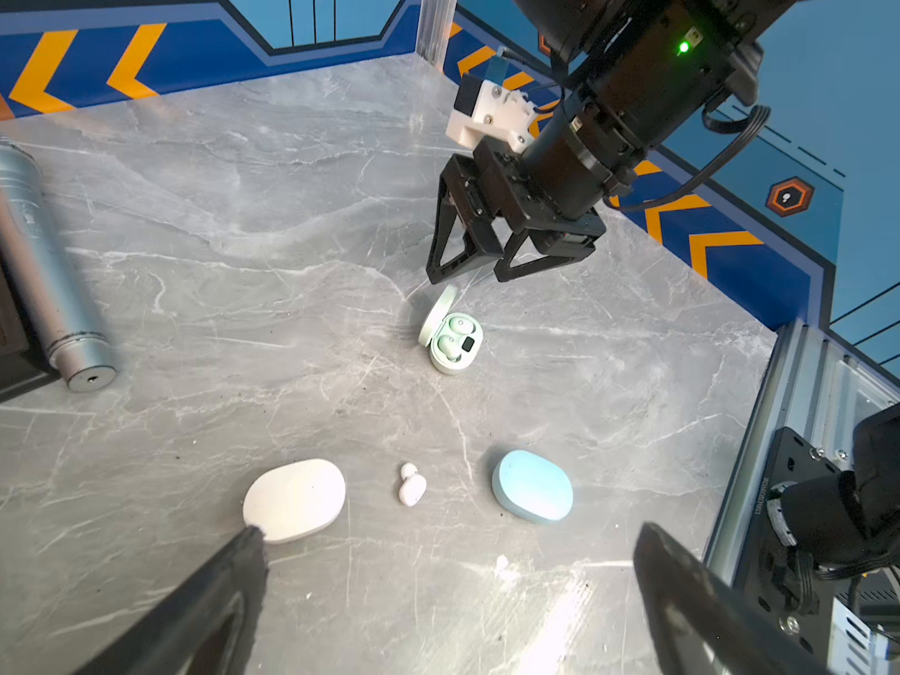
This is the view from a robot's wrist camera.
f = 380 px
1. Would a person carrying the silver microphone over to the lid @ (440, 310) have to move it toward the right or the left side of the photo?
Right.
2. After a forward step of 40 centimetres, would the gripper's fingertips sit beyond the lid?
Yes.
